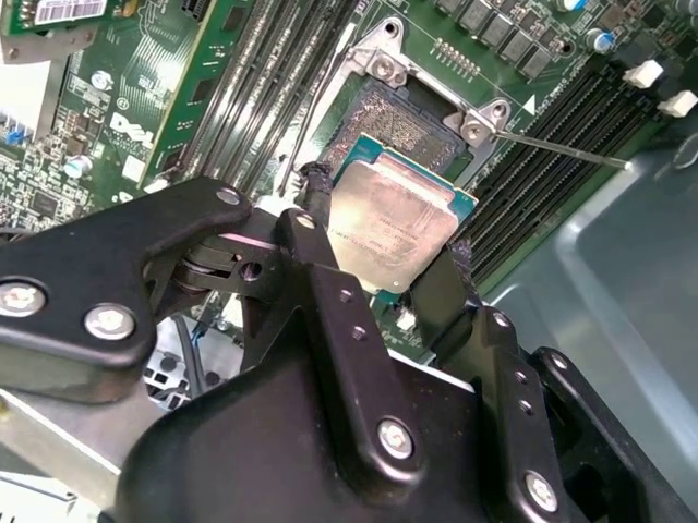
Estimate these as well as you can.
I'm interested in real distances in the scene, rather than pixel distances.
* **pixel (546, 108) to pixel (231, 51) straight line:** 13.1cm
* **distance camera to pixel (368, 404):** 6.4cm
* **distance from camera to pixel (406, 369):** 8.6cm
* **true distance pixel (630, 392) to pixel (368, 404):** 12.2cm
